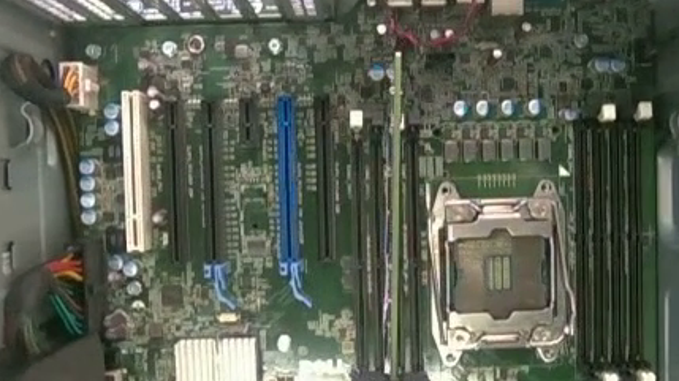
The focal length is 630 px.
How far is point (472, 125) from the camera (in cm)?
34.9
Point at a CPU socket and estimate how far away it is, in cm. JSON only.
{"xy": [502, 291], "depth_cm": 34.9}
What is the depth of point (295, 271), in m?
0.33
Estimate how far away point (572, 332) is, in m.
0.35
